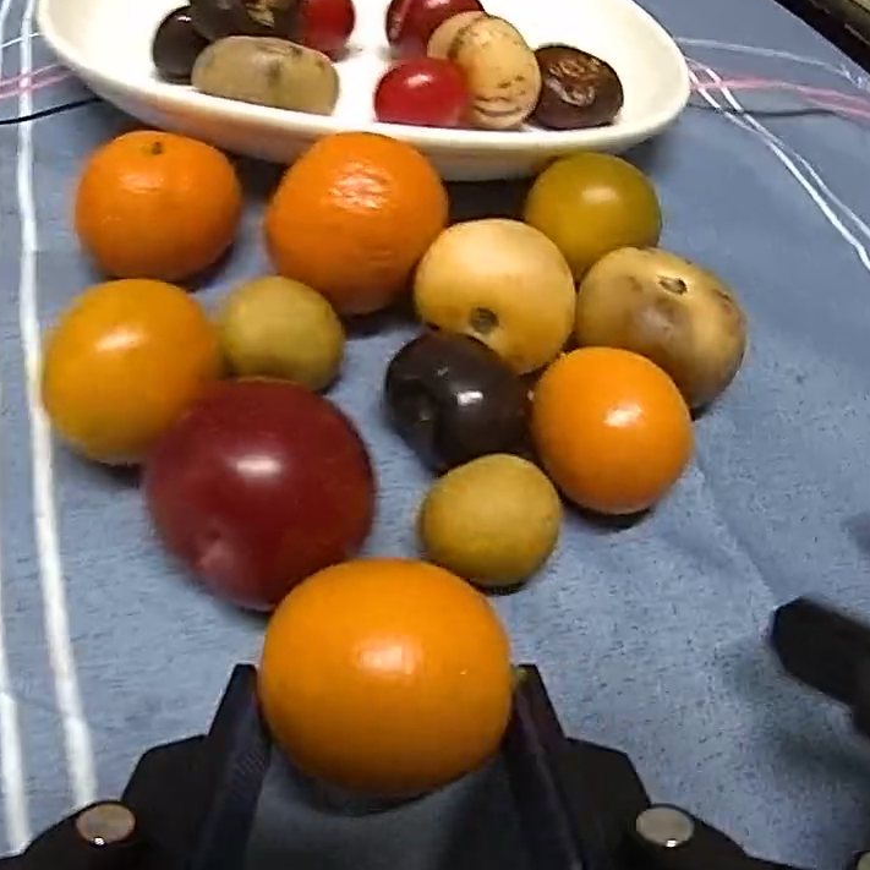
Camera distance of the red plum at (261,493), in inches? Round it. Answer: 5 inches
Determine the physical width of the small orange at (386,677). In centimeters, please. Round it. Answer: 4 centimeters
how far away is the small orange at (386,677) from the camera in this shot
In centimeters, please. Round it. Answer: 10 centimeters
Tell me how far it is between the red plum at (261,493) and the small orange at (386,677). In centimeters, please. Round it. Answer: 4 centimeters
